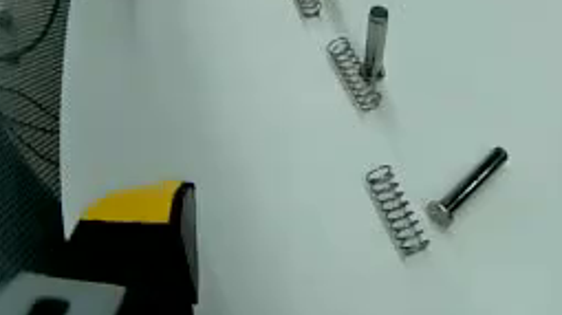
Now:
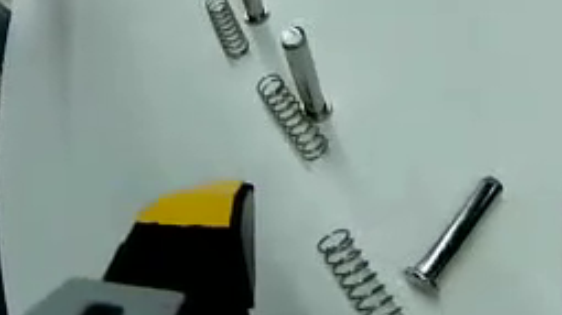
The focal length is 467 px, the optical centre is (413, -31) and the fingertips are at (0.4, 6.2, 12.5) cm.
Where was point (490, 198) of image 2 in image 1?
[498, 163]
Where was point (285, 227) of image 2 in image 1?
[339, 158]
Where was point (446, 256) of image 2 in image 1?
[462, 199]
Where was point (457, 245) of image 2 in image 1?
[470, 192]
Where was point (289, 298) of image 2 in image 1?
[338, 212]
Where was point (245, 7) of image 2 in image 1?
out of view
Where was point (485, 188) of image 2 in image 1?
[495, 155]
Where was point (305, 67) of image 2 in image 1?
[378, 39]
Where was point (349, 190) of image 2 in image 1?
[393, 137]
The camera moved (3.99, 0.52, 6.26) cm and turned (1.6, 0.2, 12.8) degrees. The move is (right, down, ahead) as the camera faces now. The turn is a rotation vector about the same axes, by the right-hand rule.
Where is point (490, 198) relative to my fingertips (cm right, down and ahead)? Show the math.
Same point in image 1: (498, 163)
Lens distortion: too large to triangulate
Depth: about 18.2 cm
Right of the camera: about 3.3 cm
Down from the camera: about 9.9 cm
Offset = (right, down, depth) - fingertips = (3.3, 9.9, 18.2) - (0.4, 6.2, 12.5) = (2.9, 3.7, 5.7) cm
Between the fingers? no
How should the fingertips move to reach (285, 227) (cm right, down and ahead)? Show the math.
Same point in image 1: (339, 158)
Lens distortion: too large to triangulate
Depth: about 17.9 cm
Right of the camera: about -5.7 cm
Down from the camera: about 11.5 cm
Offset = (right, down, depth) - fingertips = (-5.7, 11.5, 17.9) - (0.4, 6.2, 12.5) = (-6.1, 5.3, 5.4) cm
Between the fingers? no
